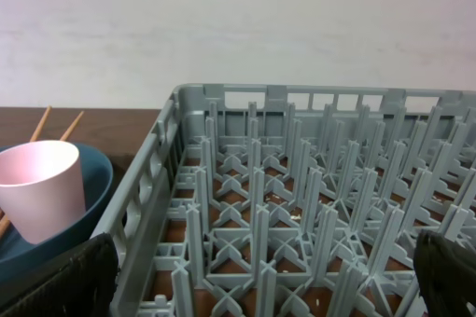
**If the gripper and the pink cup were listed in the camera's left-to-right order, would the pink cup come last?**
no

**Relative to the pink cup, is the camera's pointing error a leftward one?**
no

